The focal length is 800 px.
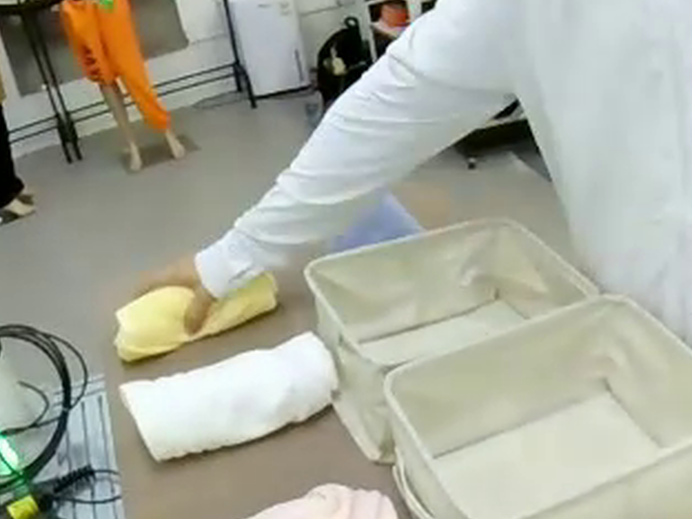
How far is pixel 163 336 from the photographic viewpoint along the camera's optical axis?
1.038 metres

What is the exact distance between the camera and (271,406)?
86.9 centimetres

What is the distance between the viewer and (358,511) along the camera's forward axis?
0.694 meters

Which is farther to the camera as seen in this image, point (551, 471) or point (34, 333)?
point (34, 333)

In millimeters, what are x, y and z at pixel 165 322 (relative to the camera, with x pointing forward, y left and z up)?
(1036, 237, -81)

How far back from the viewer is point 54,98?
407.8cm

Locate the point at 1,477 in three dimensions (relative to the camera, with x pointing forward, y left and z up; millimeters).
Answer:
(1045, 492, -304)

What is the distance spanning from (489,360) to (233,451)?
305 millimetres

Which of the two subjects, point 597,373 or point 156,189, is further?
point 156,189

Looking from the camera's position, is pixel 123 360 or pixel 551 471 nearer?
pixel 551 471

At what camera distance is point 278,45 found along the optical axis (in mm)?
4300

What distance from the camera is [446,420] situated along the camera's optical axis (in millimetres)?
809

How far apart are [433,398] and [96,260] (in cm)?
261.3

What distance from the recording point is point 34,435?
1.112 m

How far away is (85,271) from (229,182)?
0.801 metres

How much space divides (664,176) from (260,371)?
18.62 inches

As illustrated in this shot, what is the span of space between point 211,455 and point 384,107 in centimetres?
43.1

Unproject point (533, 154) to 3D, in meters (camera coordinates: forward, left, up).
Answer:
(3.379, -0.801, 0.462)

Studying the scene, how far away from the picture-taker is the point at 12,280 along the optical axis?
3.131 metres

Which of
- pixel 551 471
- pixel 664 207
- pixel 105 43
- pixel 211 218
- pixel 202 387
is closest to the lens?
pixel 664 207

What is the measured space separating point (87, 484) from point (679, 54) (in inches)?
35.88

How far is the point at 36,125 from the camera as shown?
13.674ft

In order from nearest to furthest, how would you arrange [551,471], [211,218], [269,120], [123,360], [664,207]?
1. [664,207]
2. [551,471]
3. [123,360]
4. [211,218]
5. [269,120]
